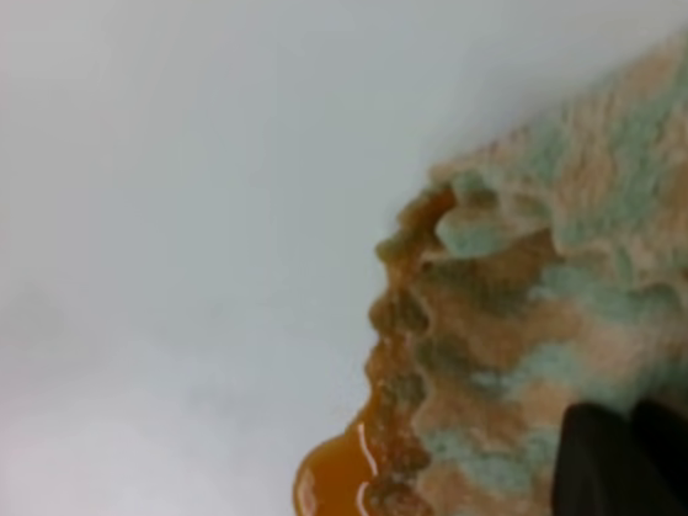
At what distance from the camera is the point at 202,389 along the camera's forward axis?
5.80 inches

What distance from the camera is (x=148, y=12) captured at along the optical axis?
0.146 meters

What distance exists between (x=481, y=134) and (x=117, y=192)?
73 mm

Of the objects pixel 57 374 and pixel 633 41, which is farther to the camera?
pixel 57 374

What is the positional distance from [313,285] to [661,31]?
0.070 meters

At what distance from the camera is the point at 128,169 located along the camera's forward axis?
14.9 centimetres

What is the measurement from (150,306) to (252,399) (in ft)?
0.093

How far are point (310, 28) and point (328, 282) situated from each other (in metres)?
0.046

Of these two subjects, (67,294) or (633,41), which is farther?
(67,294)

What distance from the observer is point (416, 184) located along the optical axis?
0.430 feet

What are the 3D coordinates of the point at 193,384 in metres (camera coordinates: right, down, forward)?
(-0.030, 0.025, 0.148)

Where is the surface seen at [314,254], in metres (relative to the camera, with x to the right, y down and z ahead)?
(-0.005, -0.001, 0.138)

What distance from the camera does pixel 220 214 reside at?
14.3cm

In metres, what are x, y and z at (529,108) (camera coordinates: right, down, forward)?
(0.030, -0.024, 0.124)

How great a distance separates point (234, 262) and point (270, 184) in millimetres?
17

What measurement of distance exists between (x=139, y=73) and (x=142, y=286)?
42 millimetres

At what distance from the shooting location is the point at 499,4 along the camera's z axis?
12.6cm

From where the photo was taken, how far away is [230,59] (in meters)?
0.141

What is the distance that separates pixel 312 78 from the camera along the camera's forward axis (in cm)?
13.6

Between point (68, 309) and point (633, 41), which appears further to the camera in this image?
point (68, 309)

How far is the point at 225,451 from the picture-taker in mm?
147
